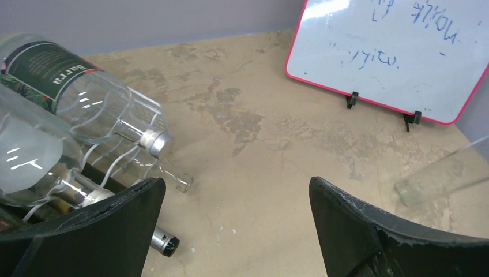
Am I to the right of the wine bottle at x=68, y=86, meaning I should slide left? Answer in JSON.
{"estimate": true}
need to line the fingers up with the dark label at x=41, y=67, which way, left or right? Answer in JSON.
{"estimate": "left"}
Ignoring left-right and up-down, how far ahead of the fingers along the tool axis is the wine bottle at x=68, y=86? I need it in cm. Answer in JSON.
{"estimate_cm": 15.4}
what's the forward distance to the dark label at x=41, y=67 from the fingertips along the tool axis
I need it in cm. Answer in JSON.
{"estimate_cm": 17.1}
